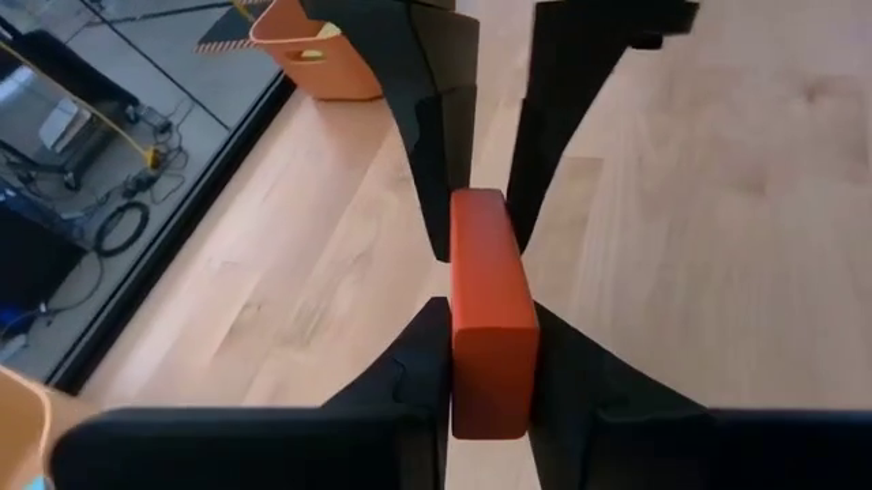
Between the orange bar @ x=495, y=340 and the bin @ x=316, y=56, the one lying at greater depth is the bin.
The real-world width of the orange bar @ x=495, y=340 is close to 1.5 cm.
